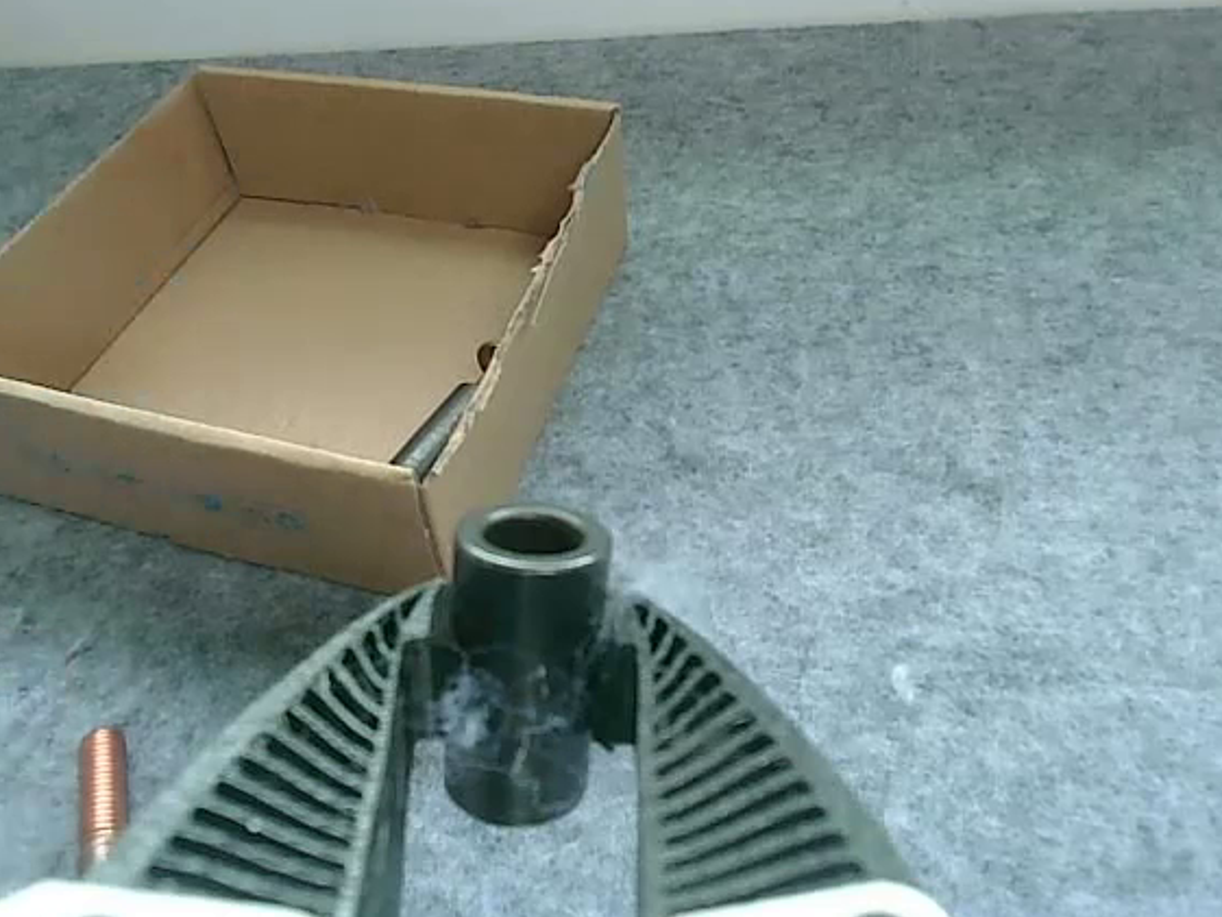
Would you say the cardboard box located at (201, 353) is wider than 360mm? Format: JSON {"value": false}
